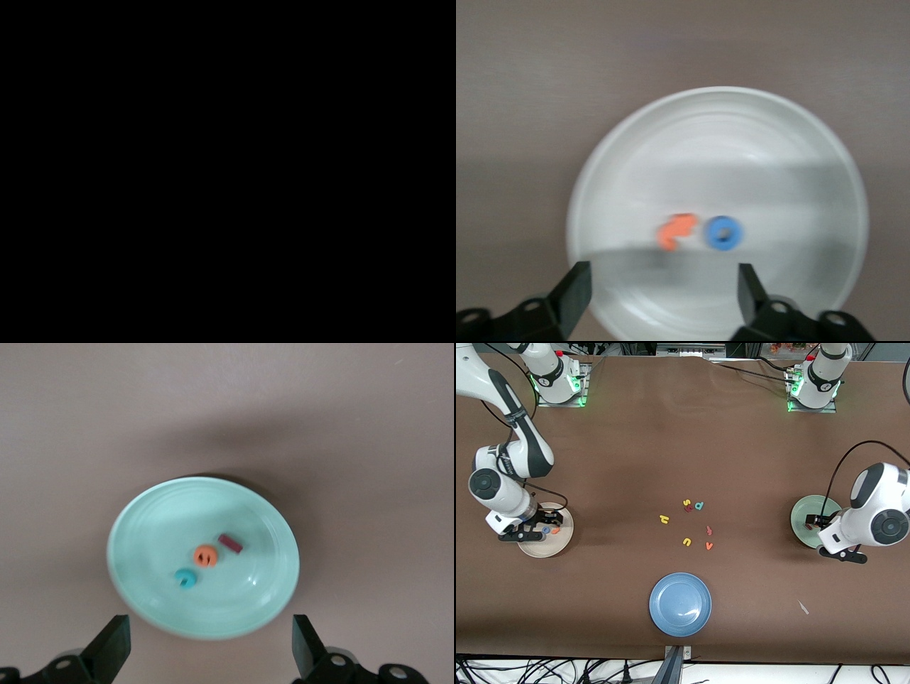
(1) What's the spacing between the jaw tips and the beige plate seen at column 775, row 141 in cm? Reply in plain English.
Solution: The straight-line distance between the gripper tips and the beige plate seen at column 775, row 141 is 11 cm.
